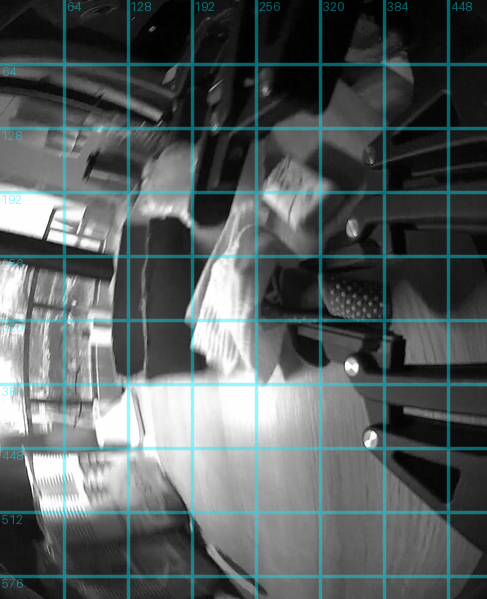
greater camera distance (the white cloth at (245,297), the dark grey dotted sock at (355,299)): white cloth
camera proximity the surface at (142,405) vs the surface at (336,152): surface at (336,152)
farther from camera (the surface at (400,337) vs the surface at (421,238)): surface at (421,238)
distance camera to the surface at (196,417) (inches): 10.0
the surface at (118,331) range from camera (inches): 12.4
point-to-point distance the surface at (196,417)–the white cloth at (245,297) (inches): 8.1
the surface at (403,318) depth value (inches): 4.9
